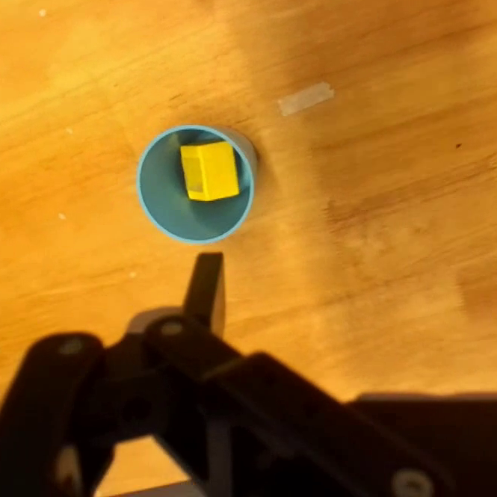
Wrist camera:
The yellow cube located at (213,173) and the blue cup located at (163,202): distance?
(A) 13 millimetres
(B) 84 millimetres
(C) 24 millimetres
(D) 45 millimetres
(D) 45 millimetres
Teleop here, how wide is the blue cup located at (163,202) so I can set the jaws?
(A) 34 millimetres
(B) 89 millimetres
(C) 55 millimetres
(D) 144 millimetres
(B) 89 millimetres
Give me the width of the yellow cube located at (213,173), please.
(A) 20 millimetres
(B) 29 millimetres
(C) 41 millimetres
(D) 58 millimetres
(C) 41 millimetres
